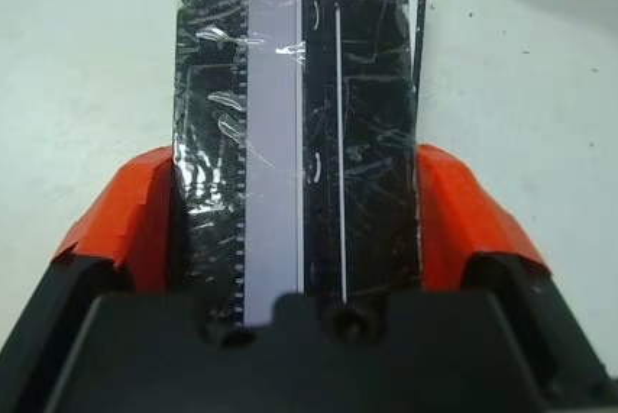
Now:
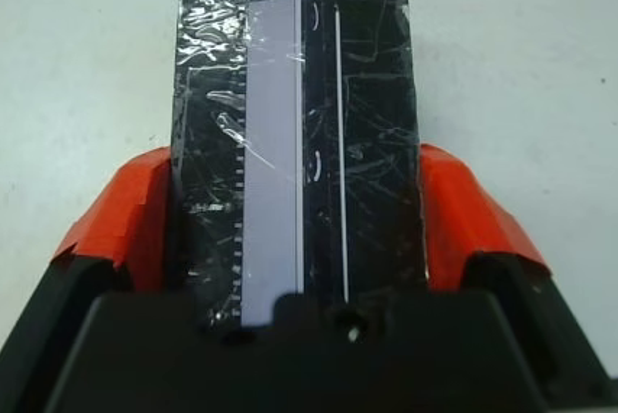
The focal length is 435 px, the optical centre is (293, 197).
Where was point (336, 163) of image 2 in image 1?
moved
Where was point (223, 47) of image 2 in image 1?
moved
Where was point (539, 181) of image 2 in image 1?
[536, 196]
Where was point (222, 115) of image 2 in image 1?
moved
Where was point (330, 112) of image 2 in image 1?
moved
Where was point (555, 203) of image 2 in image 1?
[546, 215]
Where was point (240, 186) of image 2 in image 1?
moved
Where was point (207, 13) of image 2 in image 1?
moved
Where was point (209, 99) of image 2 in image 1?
moved
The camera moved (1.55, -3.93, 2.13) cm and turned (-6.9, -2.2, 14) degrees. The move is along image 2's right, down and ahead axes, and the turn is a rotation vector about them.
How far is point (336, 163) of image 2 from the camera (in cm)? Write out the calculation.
In image 1: it moved, so can't triangulate
Depth by eye ≈ 10.6 cm
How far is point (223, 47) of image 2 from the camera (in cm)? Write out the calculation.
In image 1: it moved, so can't triangulate
Depth by eye ≈ 11.5 cm
